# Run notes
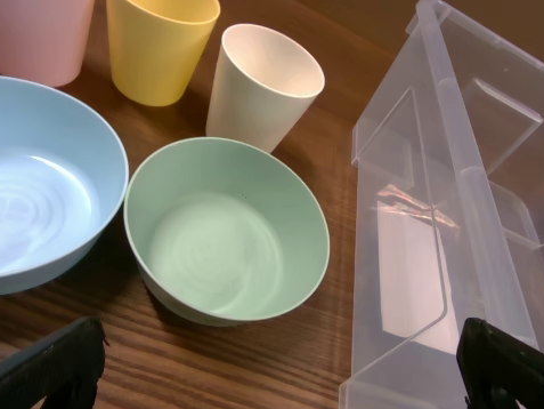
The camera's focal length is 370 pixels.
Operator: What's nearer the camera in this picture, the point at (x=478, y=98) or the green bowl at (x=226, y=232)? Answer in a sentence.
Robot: The nearer one is the green bowl at (x=226, y=232).
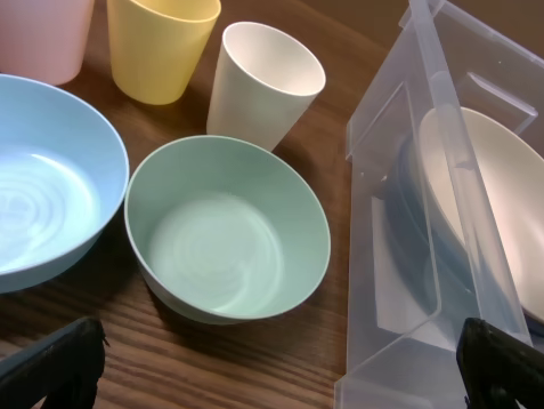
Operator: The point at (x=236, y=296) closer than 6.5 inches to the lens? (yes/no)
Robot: No.
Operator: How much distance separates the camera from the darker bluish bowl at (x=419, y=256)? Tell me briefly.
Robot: Approximately 8 inches.
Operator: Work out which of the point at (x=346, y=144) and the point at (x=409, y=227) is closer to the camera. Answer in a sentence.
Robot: The point at (x=409, y=227) is closest.
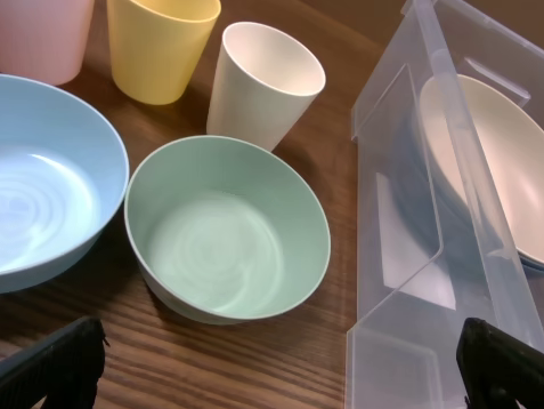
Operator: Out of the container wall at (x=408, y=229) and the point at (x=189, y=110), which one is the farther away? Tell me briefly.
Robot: The point at (x=189, y=110), I'd say.
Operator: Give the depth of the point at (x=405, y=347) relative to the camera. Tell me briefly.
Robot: 7 inches, roughly.
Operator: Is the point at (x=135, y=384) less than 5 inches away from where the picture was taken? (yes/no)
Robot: No.
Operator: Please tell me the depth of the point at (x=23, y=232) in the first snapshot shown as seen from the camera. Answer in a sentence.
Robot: It's roughly 8 inches from the lens.
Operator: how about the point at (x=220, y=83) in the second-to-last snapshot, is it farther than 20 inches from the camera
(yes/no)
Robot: No.
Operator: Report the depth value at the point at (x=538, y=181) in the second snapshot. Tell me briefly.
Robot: Maybe 13 inches.
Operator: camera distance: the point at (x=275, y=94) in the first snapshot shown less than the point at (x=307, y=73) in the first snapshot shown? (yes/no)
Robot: Yes.
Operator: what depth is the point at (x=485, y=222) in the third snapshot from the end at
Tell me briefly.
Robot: Maybe 6 inches.
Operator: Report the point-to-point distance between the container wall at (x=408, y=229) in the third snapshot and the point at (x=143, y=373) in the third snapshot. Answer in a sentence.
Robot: It comes to 6 inches.
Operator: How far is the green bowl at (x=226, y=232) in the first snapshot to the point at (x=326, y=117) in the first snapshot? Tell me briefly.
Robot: Straight line: 8 inches.
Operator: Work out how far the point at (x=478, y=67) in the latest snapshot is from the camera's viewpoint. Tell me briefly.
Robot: About 14 inches.
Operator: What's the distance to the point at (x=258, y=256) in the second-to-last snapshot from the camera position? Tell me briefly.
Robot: Maybe 10 inches.
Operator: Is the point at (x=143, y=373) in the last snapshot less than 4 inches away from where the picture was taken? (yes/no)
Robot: No.
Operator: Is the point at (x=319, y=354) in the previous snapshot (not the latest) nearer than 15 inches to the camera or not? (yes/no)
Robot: Yes.
